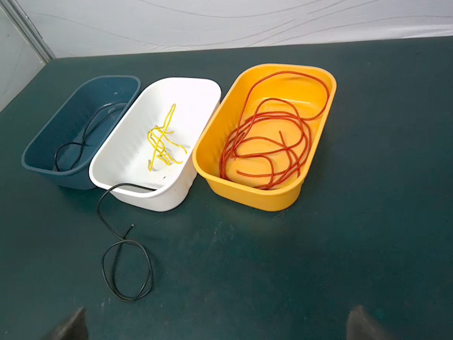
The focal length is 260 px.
Q1. To tow the white tub at pixel <125, 152> toward the nearer side edge of the picture, do you pull it left?
A1. Yes

Q2. If the image is split into two equal columns numbered 0 and 1 from the left, which holds the white tub at pixel <125, 152>, column 1 or column 0?
A2. Column 0

